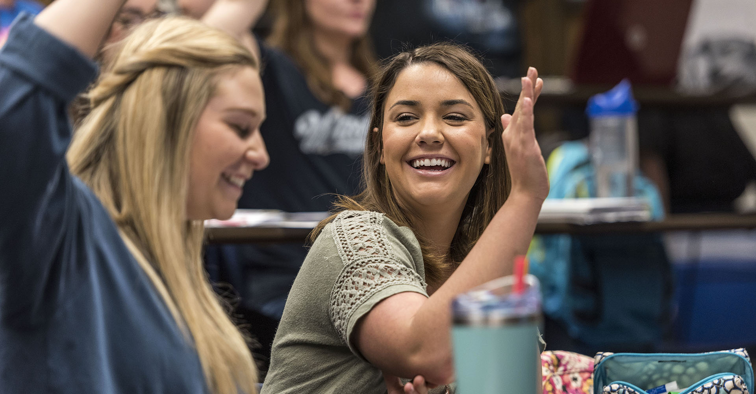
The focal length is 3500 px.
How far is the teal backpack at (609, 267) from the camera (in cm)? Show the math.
Edges: (584, 141), (584, 344)
Physical size ~ 33.4 cm
Apparent size = 344 - 141 = 203 px
Distance = focal length * physical size / apparent size = 3500 * 33.4 / 203 = 575.9 cm
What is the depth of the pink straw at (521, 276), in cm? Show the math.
Edges: (521, 255), (518, 293)
Physical size ~ 4.5 cm
Apparent size = sqrt((521 - 518)**2 + (293 - 255)**2) = 38 px
Distance = focal length * physical size / apparent size = 3500 * 4.5 / 38 = 414.5 cm
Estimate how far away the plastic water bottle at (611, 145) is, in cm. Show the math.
Edges: (621, 80), (624, 197)
Physical size ~ 20.9 cm
Apparent size = sqrt((624 - 621)**2 + (197 - 80)**2) = 117 px
Distance = focal length * physical size / apparent size = 3500 * 20.9 / 117 = 625.2 cm
